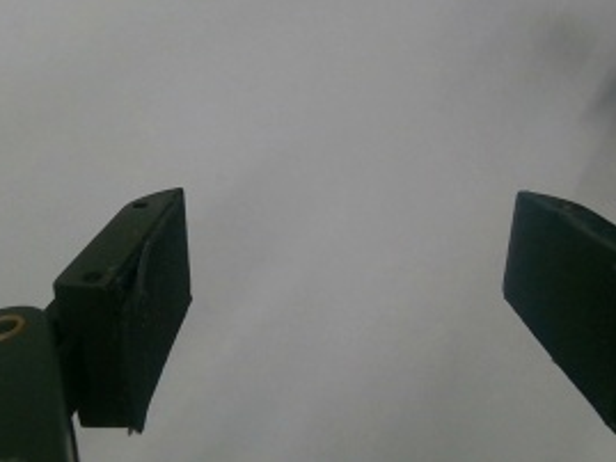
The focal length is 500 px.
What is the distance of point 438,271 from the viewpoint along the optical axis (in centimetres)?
21.8

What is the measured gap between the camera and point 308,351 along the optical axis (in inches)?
7.47

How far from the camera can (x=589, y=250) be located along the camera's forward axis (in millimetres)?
81

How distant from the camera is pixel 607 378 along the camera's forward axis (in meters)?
0.078

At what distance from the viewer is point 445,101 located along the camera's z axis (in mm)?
265

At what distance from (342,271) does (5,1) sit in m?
0.201

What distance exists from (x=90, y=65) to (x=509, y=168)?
21.0cm

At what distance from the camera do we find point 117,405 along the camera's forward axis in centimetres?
7.3

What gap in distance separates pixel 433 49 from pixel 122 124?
176mm

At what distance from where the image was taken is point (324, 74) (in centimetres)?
25.2

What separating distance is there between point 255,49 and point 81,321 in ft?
0.683

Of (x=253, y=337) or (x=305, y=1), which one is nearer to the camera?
(x=253, y=337)

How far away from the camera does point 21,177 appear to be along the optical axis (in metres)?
0.193

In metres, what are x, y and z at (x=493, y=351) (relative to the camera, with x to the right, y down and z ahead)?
(0.077, 0.050, 0.208)

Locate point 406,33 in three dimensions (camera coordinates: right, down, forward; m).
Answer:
(0.056, -0.113, 0.281)

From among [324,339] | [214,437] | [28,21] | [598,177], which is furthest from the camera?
[598,177]

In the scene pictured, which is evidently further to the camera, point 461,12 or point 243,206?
point 461,12

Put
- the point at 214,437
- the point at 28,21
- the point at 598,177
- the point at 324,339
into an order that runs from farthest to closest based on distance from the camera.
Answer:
the point at 598,177
the point at 28,21
the point at 324,339
the point at 214,437

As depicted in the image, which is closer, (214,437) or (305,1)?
(214,437)

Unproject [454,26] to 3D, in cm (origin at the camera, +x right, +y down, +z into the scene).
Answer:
(8.7, -12.2, 29.3)

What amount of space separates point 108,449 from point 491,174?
0.206m

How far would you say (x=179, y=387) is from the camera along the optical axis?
0.174m

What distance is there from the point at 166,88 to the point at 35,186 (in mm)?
72
